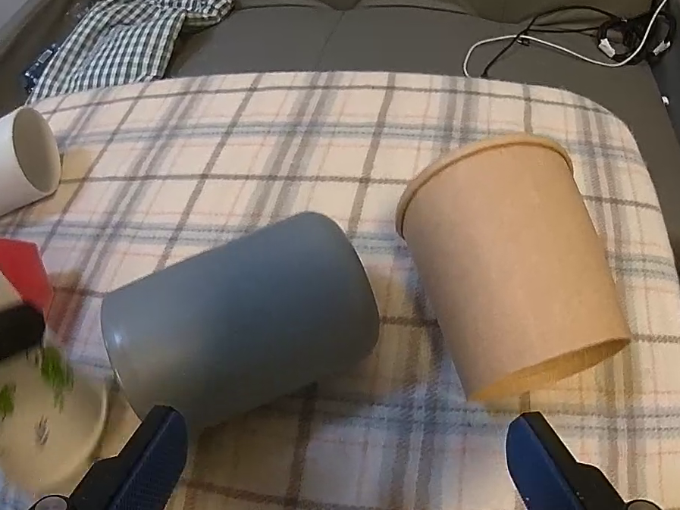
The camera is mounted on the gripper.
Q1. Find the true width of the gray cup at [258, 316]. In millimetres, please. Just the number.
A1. 64

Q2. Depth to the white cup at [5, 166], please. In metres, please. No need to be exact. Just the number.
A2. 0.25

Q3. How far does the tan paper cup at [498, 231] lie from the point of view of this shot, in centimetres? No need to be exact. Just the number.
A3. 16

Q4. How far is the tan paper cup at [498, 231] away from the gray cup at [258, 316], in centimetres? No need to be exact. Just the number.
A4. 9

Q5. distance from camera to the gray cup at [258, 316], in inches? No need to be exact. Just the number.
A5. 7

